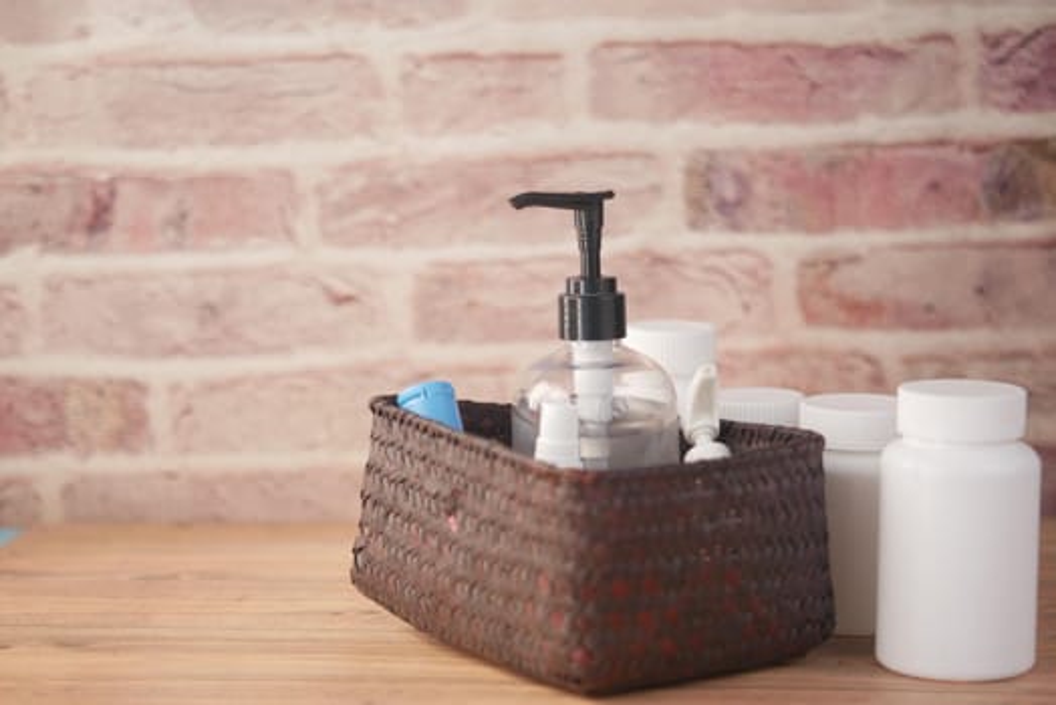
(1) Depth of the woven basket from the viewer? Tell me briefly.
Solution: Close to 0.879 metres.
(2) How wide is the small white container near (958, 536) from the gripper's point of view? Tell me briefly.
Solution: Approximately 0.060 metres.
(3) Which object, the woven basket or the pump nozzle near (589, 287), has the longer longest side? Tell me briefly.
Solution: I'd go with the woven basket.
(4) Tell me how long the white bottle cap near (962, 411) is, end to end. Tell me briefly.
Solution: Roughly 0.049 metres at its longest.
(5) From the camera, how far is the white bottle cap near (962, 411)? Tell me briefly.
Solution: Depth: 0.898 metres.
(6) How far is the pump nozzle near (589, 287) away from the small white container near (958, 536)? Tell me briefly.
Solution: 0.178 metres
